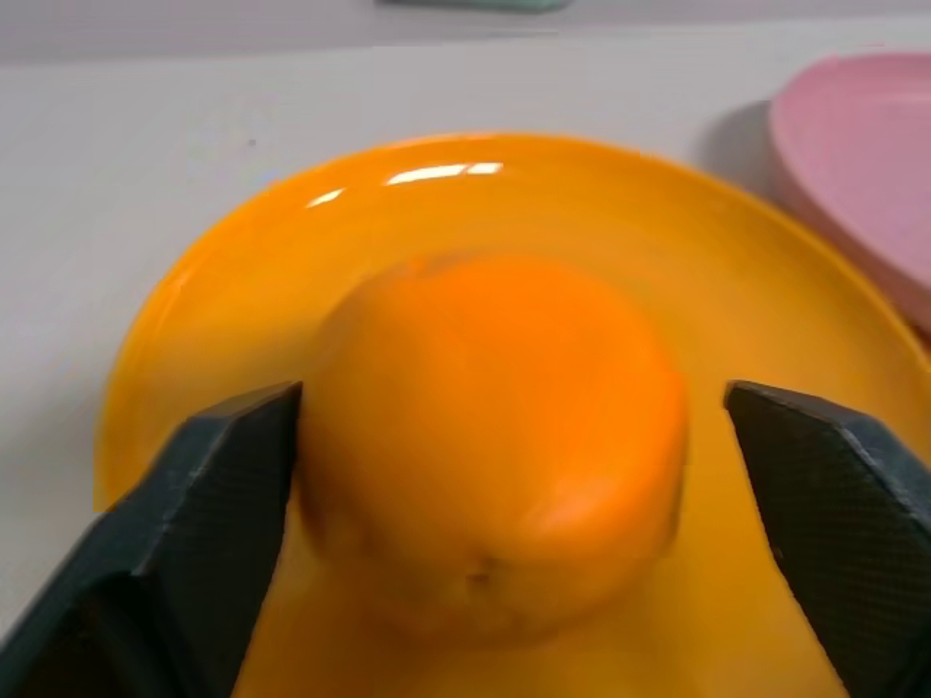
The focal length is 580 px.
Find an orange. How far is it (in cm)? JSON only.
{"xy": [492, 413], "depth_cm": 7.6}
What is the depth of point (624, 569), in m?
0.08
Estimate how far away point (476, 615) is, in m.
0.08
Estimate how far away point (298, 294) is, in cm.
17.0
